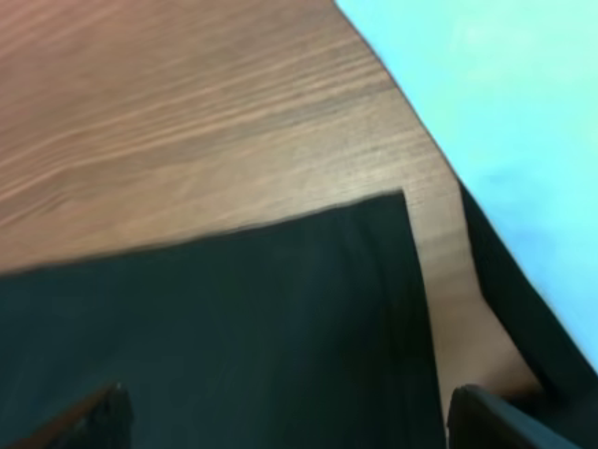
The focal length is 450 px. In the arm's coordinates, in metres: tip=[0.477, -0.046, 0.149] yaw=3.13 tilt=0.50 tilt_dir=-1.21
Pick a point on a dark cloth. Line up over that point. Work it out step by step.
Dark cloth: at (255, 327)
Where the gripper would land: (343, 317)
Error right in the image ≈ -0.050 m
Error up in the image ≈ -0.007 m
Image right, in the arm's axes = (cos(yaw), sin(yaw)) = (cos(3.13), sin(3.13)) = (-1.000, 0.012)
Image up, in the arm's axes = (-sin(yaw), cos(yaw)) = (-0.012, -1.000)
Move = error right × image right + error up × image up = -0.050 × (-1.000, 0.012) + (-0.007) × (-0.012, -1.000) = (0.050, 0.006) m
New position = tip + move = (0.477, -0.046) + (0.050, 0.006) = (0.527, -0.040) m
Length of the move = √(0.050² + 0.006²) = 0.050 m
Lined up to begin with (within 0.02 m)? 0.050 ≥ 0.02, so no
